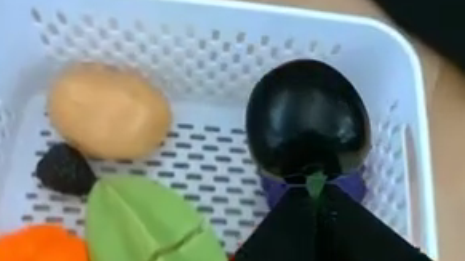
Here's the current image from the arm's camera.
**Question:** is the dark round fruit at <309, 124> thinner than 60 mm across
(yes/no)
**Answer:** yes

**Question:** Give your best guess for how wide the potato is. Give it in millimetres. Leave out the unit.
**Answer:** 55

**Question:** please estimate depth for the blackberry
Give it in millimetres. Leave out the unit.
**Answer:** 240

